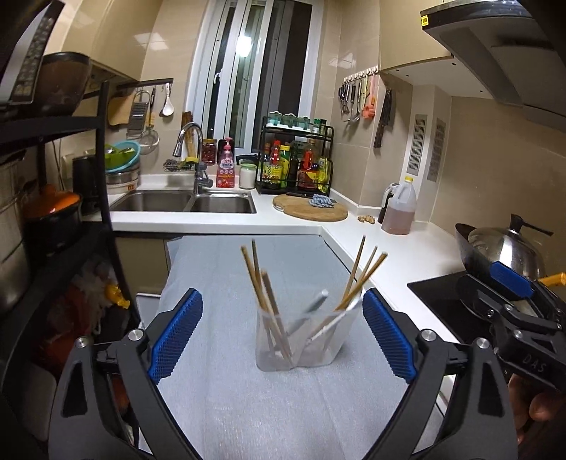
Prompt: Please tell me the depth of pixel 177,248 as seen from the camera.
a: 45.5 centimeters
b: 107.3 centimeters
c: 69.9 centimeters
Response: c

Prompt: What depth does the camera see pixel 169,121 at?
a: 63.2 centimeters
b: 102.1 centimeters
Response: b

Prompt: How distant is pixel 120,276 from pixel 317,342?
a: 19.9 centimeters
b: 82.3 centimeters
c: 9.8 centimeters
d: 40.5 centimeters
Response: b

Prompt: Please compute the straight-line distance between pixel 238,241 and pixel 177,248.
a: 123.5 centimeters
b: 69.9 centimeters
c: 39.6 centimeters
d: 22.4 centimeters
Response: d

